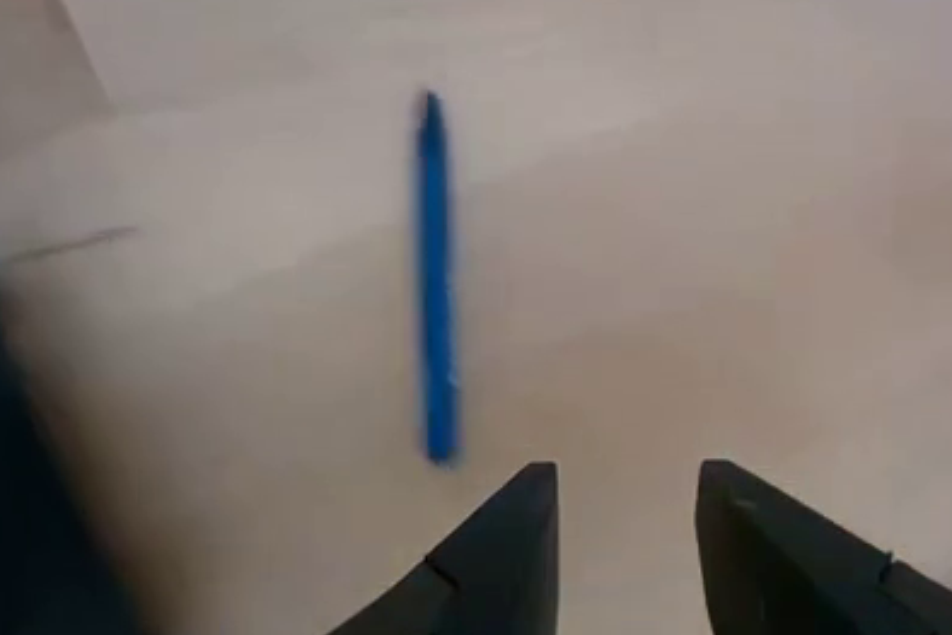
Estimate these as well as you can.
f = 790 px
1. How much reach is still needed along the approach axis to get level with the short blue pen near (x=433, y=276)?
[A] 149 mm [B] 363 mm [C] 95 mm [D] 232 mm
[C]
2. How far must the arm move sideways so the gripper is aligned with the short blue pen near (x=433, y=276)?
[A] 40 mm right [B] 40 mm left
[B]
